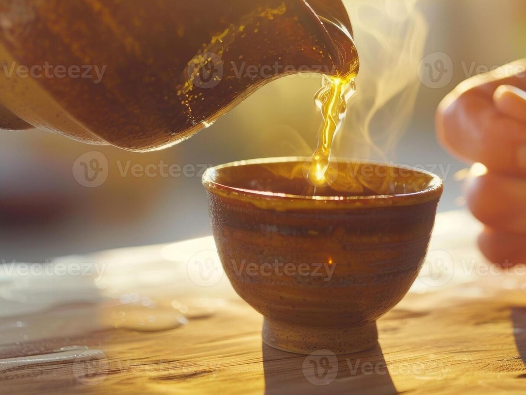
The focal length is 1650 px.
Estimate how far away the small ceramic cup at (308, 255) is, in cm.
48.0
